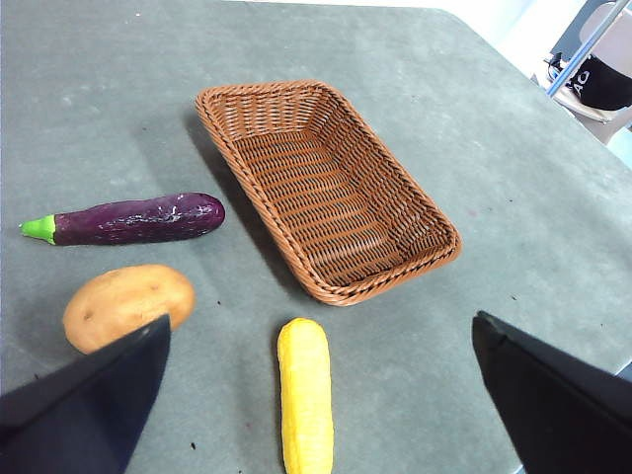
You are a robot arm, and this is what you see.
Input: What is the position of the corn expressed in the camera frame? Axes: x forward, y right, z up. Answer in inches.
Output: (14.4, -0.7, -3.5)
Input: Output the position of the eggplant minus the position of the fingertips, along camera axes x forward, y right, z up, in inches.
Output: (11.2, -5.2, 1.8)
Input: Determine where the potato lies with respect to the gripper's fingertips, reporting x, y, z in inches with camera axes x forward, y right, z up.
Output: (7.8, -5.6, -0.6)
